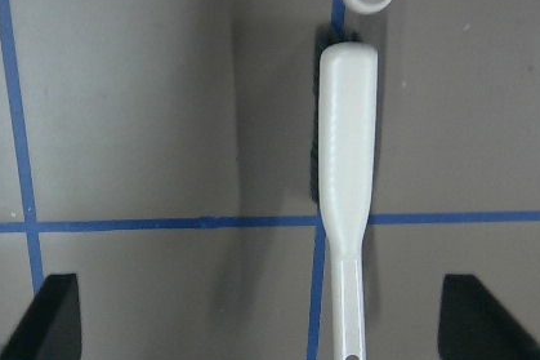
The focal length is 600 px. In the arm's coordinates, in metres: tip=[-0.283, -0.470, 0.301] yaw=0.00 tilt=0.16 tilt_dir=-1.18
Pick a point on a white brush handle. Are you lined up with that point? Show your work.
White brush handle: at (347, 63)
Going straight down, the gripper lands at: (214, 54)
Error right in the picture ≈ 0.086 m
Error up in the picture ≈ 0.003 m
Picture right, in the arm's axes = (cos(yaw), sin(yaw)) = (cos(0.00), sin(0.00)) = (1.000, 0.000)
Picture up, in the arm's axes = (-sin(yaw), cos(yaw)) = (0.000, 1.000)
Move = error right * picture right + error up * picture up = 0.086 * (1.000, 0.000) + 0.003 * (0.000, 1.000) = (0.086, 0.003) m
Goal = tip + move = (-0.283, -0.470) + (0.086, 0.003) = (-0.197, -0.467) m
Distance to move = sqrt(0.086^2 + 0.003^2) = 0.086 m
Lined up (within 0.02 m)? 0.086 >= 0.02, so no
